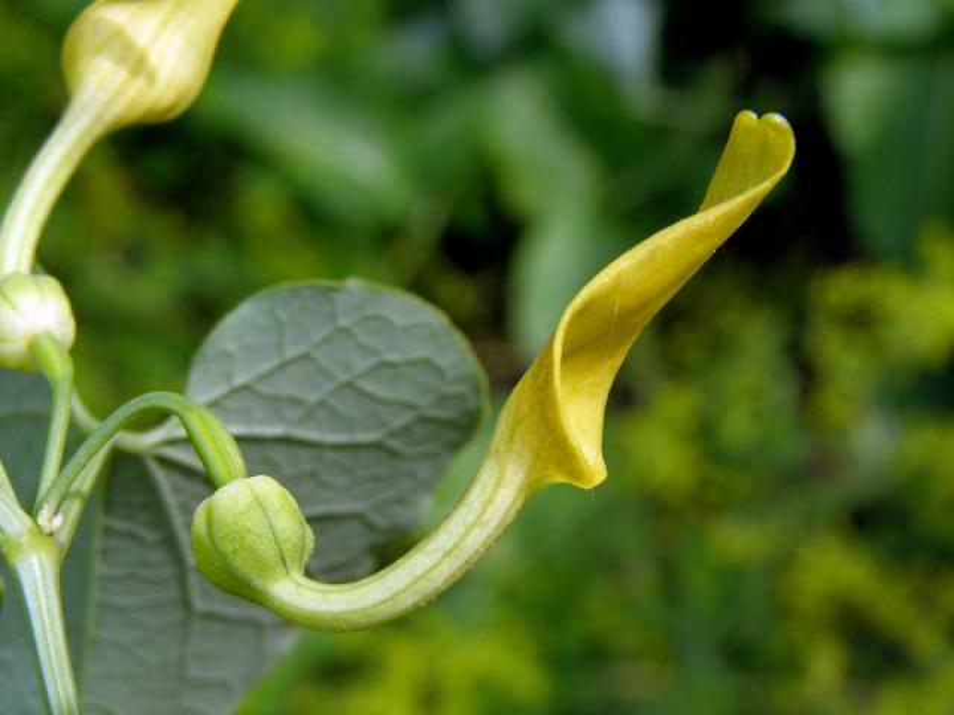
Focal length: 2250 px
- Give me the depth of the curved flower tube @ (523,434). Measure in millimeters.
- Approximately 90 millimeters.
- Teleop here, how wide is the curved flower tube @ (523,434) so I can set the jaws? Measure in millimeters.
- 4 millimeters, roughly.
